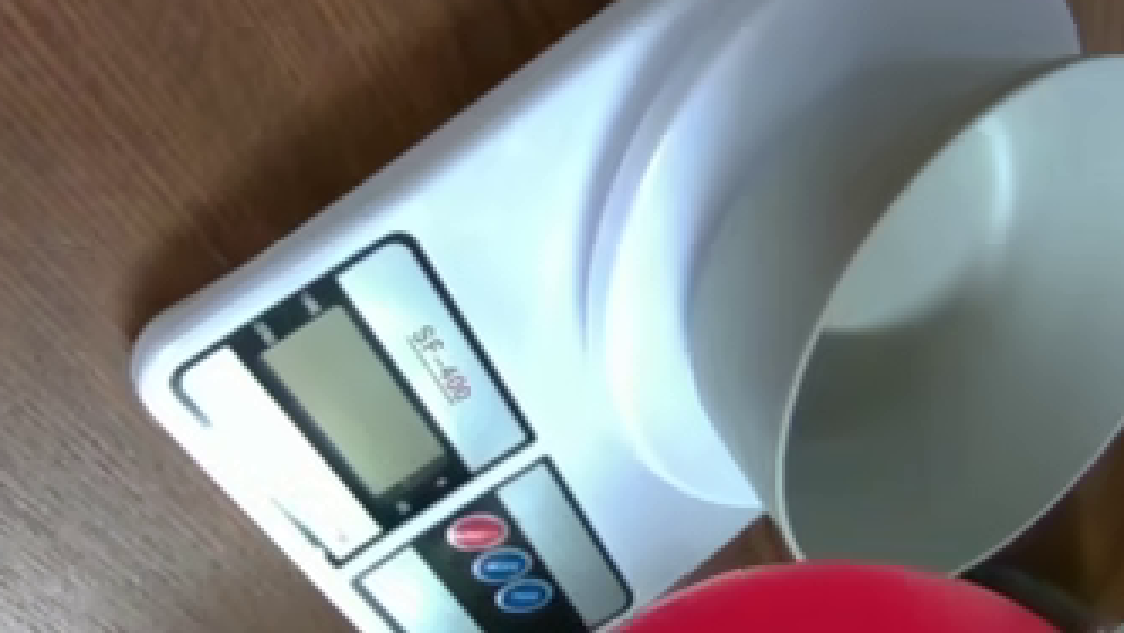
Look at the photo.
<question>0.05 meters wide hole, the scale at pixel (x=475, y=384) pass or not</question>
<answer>nope</answer>
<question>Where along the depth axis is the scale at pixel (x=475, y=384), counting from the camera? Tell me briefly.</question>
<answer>The scale at pixel (x=475, y=384) has a depth from the camera of 24.3 centimeters.</answer>
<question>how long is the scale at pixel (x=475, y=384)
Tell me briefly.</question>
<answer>The estimated length of the scale at pixel (x=475, y=384) is 21.4 centimeters.</answer>
